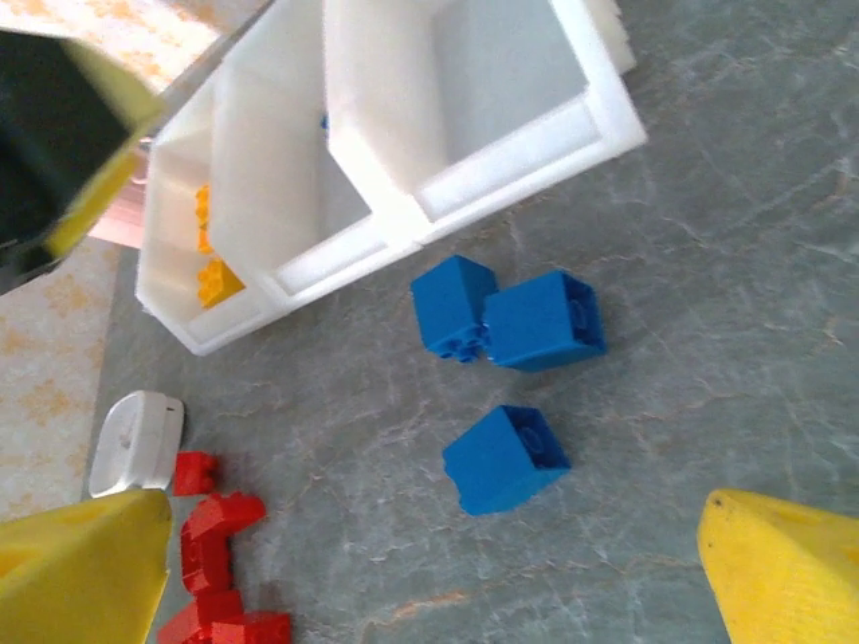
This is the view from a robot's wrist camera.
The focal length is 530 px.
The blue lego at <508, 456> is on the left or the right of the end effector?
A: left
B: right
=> B
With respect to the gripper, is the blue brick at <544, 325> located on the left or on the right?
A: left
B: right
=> B
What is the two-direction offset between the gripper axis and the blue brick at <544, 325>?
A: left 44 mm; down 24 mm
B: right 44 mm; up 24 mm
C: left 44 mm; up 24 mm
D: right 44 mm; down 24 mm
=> D
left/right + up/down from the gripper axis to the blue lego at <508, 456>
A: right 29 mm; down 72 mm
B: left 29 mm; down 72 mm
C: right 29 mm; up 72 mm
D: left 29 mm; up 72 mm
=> A
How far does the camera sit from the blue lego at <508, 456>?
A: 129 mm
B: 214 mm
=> B
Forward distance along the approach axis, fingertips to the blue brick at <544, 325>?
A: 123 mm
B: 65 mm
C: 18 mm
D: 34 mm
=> A
